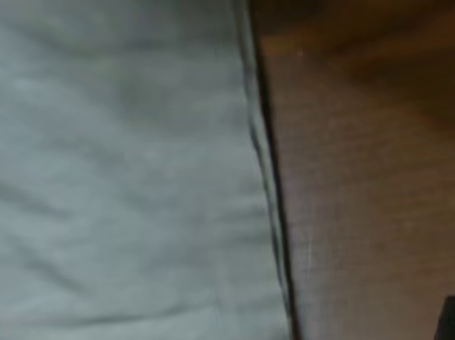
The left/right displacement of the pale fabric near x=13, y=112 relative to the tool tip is six centimetres left.
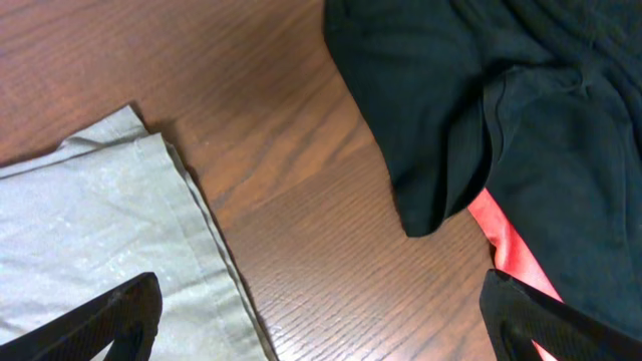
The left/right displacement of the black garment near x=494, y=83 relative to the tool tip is thirteen centimetres right.
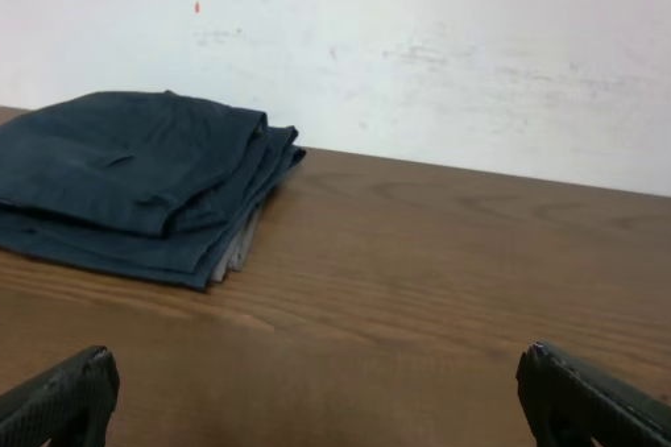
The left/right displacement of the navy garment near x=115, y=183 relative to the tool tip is seventeen centimetres left.
